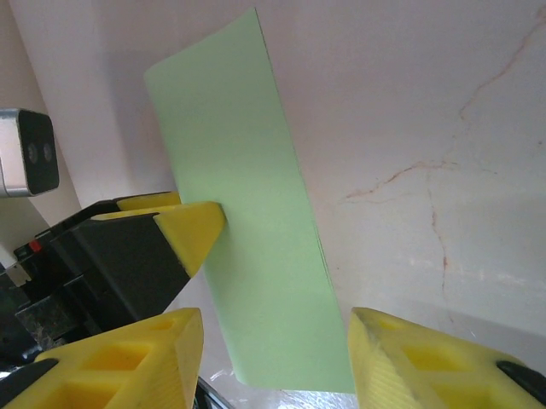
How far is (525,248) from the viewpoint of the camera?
0.316 feet

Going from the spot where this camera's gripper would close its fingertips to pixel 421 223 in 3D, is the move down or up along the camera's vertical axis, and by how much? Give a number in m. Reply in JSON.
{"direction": "up", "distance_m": 0.027}

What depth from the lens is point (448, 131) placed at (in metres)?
0.102

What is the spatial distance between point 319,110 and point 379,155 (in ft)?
0.105

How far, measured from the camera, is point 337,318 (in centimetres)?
16.9

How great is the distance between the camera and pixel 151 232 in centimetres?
15.6

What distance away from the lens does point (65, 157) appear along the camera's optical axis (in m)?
0.612

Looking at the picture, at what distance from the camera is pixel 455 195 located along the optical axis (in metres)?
0.107

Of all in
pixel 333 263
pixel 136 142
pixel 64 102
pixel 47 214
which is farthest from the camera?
pixel 47 214

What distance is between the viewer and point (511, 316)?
0.105m

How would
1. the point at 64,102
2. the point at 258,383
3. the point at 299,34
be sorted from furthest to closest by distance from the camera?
1. the point at 64,102
2. the point at 258,383
3. the point at 299,34

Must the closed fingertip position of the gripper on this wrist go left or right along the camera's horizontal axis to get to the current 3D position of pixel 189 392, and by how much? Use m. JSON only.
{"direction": "left", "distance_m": 0.022}

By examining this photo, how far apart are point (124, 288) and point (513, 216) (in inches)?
6.06

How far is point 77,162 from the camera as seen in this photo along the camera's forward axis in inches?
21.16

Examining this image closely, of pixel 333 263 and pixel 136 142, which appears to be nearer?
pixel 333 263

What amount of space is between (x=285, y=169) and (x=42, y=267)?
0.416 feet

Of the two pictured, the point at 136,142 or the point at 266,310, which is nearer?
the point at 266,310

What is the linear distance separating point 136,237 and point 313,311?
0.099m

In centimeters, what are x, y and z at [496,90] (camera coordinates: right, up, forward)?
(6.1, 3.1, 9.0)

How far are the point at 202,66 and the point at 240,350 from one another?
0.213 meters

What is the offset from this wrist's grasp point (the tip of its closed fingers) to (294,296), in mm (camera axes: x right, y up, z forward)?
(12, -19, 97)

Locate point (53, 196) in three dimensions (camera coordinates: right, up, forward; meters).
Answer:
(-0.411, 0.015, 0.626)

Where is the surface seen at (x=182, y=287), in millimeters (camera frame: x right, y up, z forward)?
(-43, -40, 162)

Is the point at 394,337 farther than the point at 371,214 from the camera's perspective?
No

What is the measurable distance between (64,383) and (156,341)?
0.058 ft

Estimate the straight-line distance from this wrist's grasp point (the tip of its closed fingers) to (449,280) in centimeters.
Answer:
6.6

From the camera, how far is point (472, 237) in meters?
0.107
